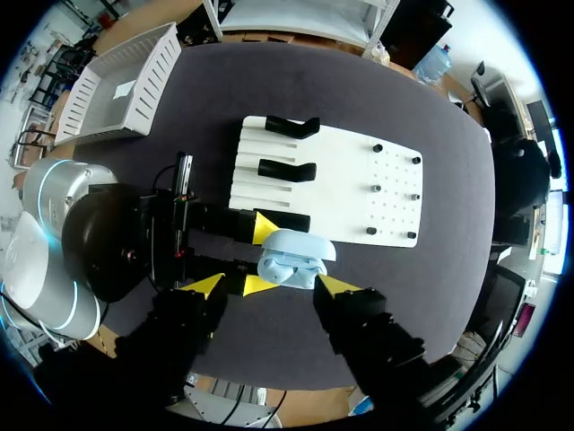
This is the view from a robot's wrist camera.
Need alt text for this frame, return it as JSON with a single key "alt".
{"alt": "Fisheye view of yellow-tipped grippers around a small light blue case on a dark table beside a white board"}
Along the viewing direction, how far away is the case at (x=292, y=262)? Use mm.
Somewhere near 125 millimeters.
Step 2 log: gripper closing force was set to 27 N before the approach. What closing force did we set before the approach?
27 N
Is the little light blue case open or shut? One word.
Open
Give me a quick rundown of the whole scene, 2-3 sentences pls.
A round-cornered dark table holds a white board with slots and holes, a pale plastic basket and some white rounded equipment. Black grippers with yellow tips are around a small light blue case in front of the board. Shelving, desks and other lab or office clutter are visible around the table.
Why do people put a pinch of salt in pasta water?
It seasons the pasta as it cooks so it tastes less bland.
